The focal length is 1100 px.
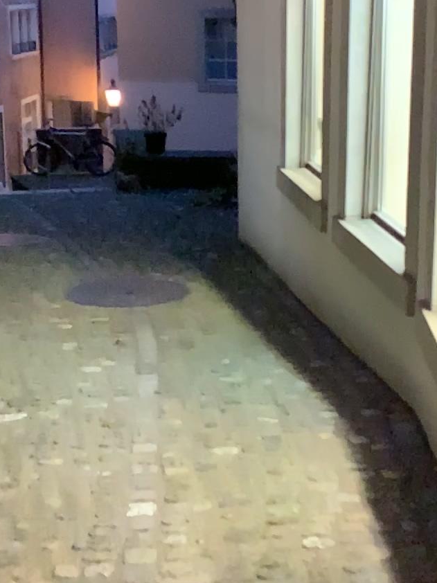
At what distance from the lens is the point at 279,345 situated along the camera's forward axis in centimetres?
497

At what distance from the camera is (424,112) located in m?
3.84

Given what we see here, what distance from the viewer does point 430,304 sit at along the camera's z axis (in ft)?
12.4

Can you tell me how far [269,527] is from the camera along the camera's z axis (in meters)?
3.11

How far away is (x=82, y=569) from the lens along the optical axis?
290 cm

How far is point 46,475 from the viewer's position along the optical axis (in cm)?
354

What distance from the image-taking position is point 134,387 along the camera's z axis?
174 inches

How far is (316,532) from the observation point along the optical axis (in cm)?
307
